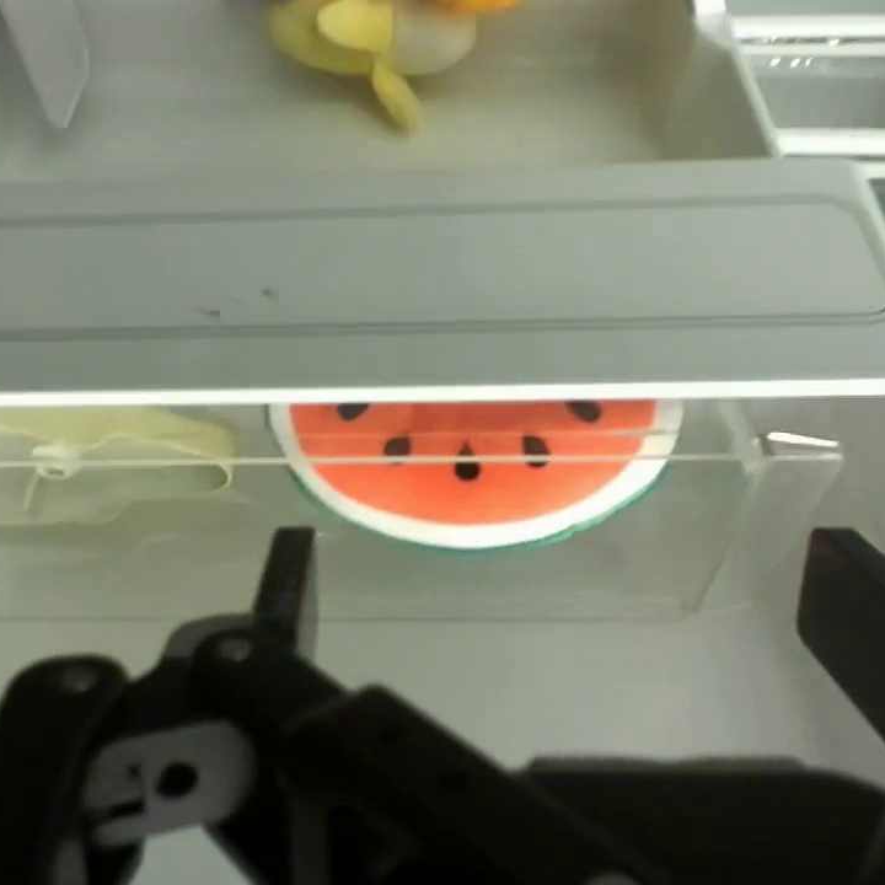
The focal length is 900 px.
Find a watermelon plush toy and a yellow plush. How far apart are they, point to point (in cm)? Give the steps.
Watermelon plush toy: pixel (456, 475), depth ≈ 28.6 cm
Yellow plush: pixel (385, 41), depth ≈ 52.5 cm
Gap in the image plane ≈ 24.5 cm
Depth gap = 52.5 - 28.6 = 23.9 cm
Straight-line distance = √(gap in the image plane² + depth gap²) = √(24.5² + 23.9²) = 34.2 cm
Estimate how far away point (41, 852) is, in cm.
8.3
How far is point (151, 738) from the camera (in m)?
0.111
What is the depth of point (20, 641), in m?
0.359
